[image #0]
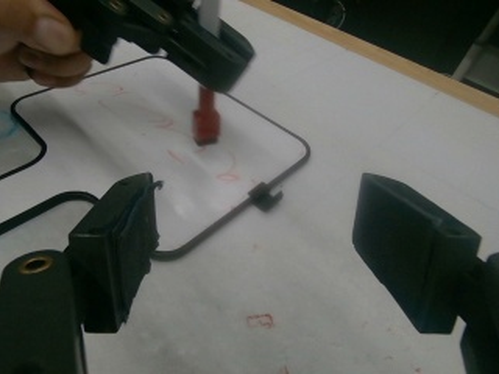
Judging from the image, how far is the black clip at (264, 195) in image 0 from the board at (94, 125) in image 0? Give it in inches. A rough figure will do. Between the black clip at (264, 195) in image 0 and the board at (94, 125) in image 0, the distance is 6 in.
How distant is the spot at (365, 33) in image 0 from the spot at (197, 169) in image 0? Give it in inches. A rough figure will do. The distance from the spot at (197, 169) in image 0 to the spot at (365, 33) in image 0 is 68 in.
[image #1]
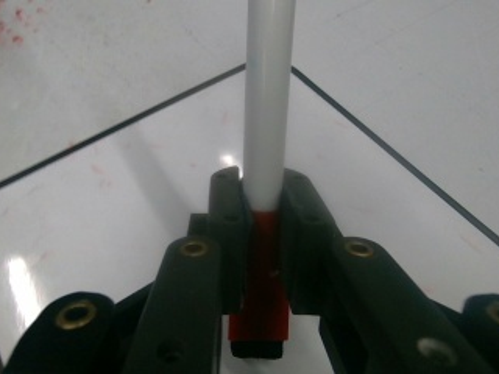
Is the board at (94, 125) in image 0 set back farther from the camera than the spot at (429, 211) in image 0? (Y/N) Y
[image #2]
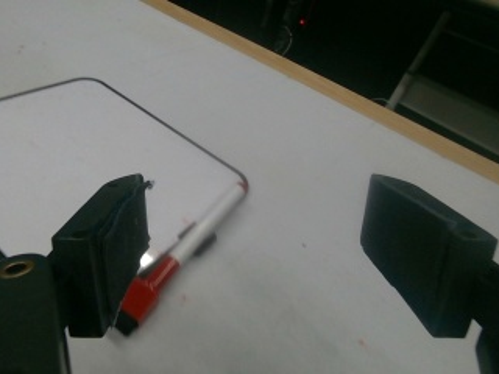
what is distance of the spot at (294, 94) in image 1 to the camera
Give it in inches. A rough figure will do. Relative to the camera, the spot at (294, 94) in image 1 sits at a depth of 6 in.
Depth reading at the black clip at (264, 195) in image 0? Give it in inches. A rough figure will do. Seen from the camera, the black clip at (264, 195) in image 0 lies at a depth of 9 in.
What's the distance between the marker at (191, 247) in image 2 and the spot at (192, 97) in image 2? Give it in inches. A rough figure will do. In the real scene, the marker at (191, 247) in image 2 and the spot at (192, 97) in image 2 are separated by 8 in, point to point.
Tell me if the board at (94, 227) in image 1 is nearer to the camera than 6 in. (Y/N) Y
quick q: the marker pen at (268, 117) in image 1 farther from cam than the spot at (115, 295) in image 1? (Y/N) N
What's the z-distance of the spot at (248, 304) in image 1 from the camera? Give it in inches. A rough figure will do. The distance between the lens and the spot at (248, 304) in image 1 is 4 in.
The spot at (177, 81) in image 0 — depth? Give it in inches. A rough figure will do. The distance from the camera to the spot at (177, 81) in image 0 is 13 in.
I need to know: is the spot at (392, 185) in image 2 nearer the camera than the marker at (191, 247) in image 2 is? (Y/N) Y
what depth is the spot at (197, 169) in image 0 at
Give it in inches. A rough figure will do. Relative to the camera, the spot at (197, 169) in image 0 sits at a depth of 10 in.
